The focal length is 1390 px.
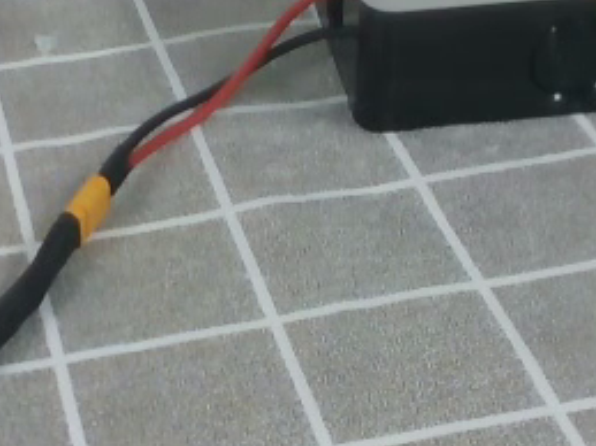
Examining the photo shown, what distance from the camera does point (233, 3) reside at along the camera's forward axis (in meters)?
0.414

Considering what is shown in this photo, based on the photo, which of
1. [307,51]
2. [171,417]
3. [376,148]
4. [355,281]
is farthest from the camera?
[307,51]

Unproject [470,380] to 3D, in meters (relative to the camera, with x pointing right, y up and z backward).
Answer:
(0.036, -0.033, -0.299)

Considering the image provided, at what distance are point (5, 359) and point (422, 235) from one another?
0.338ft

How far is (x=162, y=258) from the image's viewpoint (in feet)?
1.071

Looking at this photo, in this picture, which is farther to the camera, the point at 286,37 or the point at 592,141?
the point at 286,37

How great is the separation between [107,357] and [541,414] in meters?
0.092

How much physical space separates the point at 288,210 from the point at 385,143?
3.7 centimetres

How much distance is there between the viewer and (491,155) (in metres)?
0.359

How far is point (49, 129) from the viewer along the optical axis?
364 mm

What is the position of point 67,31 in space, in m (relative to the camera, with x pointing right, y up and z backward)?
(-0.066, 0.056, -0.401)

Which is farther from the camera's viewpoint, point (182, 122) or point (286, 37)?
point (286, 37)

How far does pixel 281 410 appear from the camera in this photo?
291 mm

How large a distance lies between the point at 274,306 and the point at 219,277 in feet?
0.053

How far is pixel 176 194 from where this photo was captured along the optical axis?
345 mm

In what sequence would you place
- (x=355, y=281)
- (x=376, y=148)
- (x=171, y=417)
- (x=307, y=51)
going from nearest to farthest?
1. (x=171, y=417)
2. (x=355, y=281)
3. (x=376, y=148)
4. (x=307, y=51)

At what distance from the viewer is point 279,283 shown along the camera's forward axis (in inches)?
12.64

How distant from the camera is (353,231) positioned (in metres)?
0.336

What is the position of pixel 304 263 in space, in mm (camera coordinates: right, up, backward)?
(2, -9, -327)

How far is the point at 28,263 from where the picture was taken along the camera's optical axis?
324 millimetres

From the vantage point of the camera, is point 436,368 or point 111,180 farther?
point 111,180

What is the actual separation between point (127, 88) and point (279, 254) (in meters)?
0.079
